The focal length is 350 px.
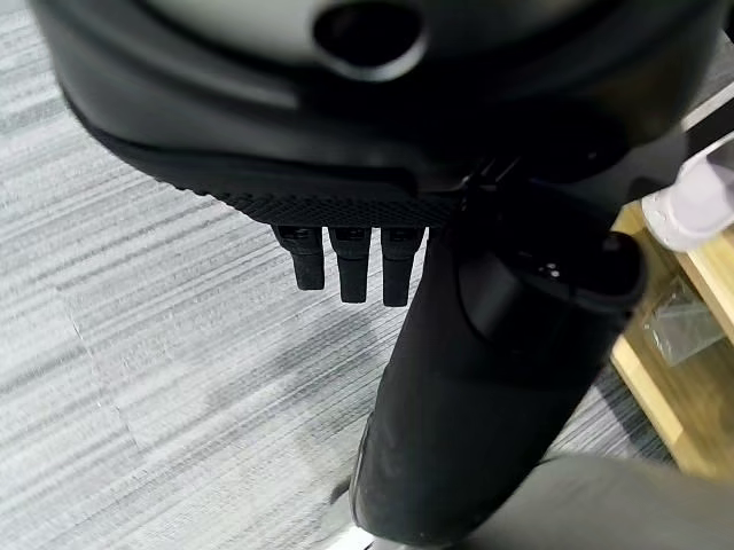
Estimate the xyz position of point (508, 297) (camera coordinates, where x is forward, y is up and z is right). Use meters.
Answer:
(0.055, -0.001, 0.020)

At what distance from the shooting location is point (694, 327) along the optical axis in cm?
52.2

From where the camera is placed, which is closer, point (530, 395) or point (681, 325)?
point (530, 395)

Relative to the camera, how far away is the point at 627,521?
173 millimetres

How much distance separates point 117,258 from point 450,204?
2.007 feet

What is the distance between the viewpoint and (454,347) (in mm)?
64

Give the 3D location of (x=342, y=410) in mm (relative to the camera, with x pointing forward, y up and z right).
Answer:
(544, -192, -64)

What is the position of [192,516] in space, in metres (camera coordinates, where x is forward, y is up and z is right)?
(0.492, -0.323, -0.270)

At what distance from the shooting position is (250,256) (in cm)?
55.4

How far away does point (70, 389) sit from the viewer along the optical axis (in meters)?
0.489

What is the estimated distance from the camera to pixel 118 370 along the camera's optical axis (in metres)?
0.502

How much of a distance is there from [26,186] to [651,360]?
3.279 feet

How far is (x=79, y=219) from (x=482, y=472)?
0.666 m

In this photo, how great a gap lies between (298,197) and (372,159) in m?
0.021

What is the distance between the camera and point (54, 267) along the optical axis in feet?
1.661

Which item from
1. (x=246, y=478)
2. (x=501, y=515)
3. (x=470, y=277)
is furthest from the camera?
(x=246, y=478)

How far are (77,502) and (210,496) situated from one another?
6.91 inches

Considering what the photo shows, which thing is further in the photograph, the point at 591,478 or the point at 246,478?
the point at 246,478

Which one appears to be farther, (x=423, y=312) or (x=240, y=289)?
(x=240, y=289)

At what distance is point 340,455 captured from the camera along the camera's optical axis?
1.750ft

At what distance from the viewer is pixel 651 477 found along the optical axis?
0.625 feet

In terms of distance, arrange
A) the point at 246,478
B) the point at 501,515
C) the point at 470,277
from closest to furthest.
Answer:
the point at 470,277 → the point at 501,515 → the point at 246,478

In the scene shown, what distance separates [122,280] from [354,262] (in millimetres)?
501
